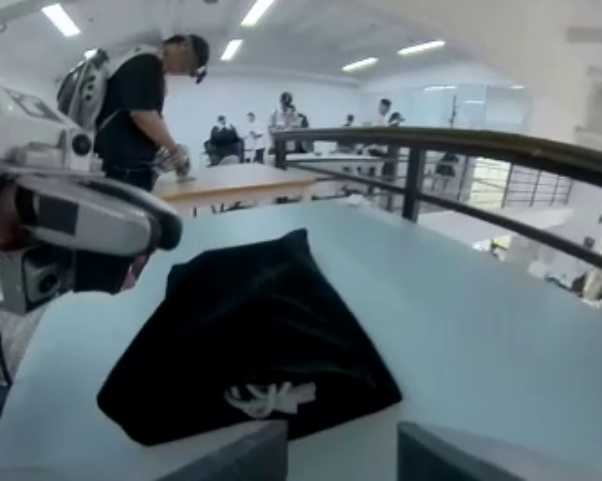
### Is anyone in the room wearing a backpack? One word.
Yes

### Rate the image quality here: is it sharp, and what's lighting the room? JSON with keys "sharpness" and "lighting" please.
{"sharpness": "soft, with background detail blurred", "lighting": "bright, from long ceiling lights"}

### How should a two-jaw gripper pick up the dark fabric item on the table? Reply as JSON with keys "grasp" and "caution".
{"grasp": "pinch a raised fold or edge of the fabric and lift slowly", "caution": "it's soft and will sag or change shape, so don't rely on it staying flat"}

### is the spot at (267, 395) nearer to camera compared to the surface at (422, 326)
yes

